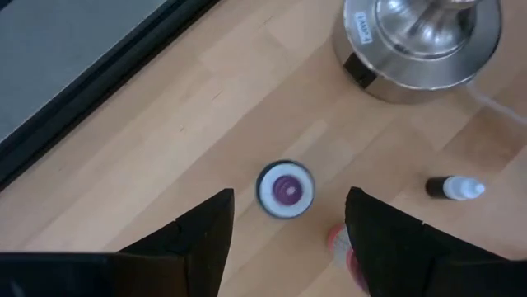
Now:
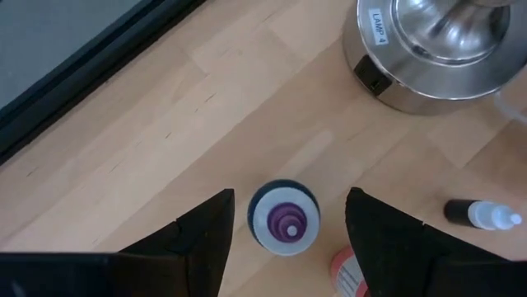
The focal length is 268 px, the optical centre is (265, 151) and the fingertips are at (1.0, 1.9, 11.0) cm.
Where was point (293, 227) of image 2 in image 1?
[291, 188]
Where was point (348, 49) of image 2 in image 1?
[338, 48]
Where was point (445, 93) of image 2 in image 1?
[425, 84]
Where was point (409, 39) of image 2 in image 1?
[391, 38]
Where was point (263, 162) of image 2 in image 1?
[266, 148]
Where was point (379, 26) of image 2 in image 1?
[364, 27]
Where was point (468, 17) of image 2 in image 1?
[440, 18]
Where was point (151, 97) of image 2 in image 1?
[165, 96]
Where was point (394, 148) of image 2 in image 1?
[381, 133]
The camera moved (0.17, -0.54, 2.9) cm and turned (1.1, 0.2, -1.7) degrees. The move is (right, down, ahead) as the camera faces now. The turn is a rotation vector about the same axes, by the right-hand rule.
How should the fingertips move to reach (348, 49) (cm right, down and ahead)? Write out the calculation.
Match in image 1: (338, 48)
Lens distortion: small
Corrected for the turn = (338, 48) rotated by (-1.1, -0.2, 1.7) degrees = (339, 56)
Disparity in x = 339 - 348 = -9 px, too small to triangulate
Depth: about 20.6 cm
Right of the camera = (x - centre x) * depth / focal length = (348 - 265) * 20.6 / 268 = 6.4 cm
Down from the camera = (y - centre y) * depth / focal length = (49 - 151) * 20.6 / 268 = -7.8 cm
Offset = (right, down, depth) - fingertips = (6.4, -7.8, 20.6) - (1.0, 1.9, 11.0) = (5.4, -9.7, 9.6) cm
Between the fingers? no
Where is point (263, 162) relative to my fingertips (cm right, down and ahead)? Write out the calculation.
Match in image 1: (266, 148)
Lens distortion: small
Corrected for the turn = (266, 148) rotated by (-1.1, -0.2, 1.7) degrees = (265, 153)
Disparity in y = 153 - 162 = -9 px, too small to triangulate
Depth: about 20.5 cm
Right of the camera = (x - centre x) * depth / focal length = (263 - 265) * 20.5 / 268 = -0.2 cm
Down from the camera = (y - centre y) * depth / focal length = (162 - 151) * 20.5 / 268 = 0.8 cm
Offset = (right, down, depth) - fingertips = (-0.2, 0.8, 20.5) - (1.0, 1.9, 11.0) = (-1.2, -1.1, 9.5) cm
Between the fingers? no
